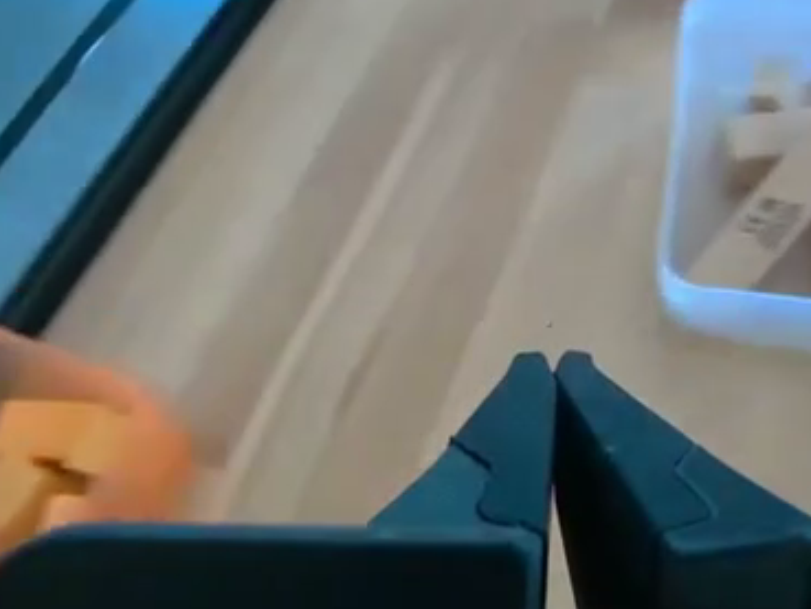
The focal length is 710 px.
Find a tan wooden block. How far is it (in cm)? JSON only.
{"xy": [796, 190], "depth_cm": 35.5}
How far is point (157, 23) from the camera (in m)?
1.87
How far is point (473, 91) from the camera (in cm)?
46.3
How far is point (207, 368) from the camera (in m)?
0.38
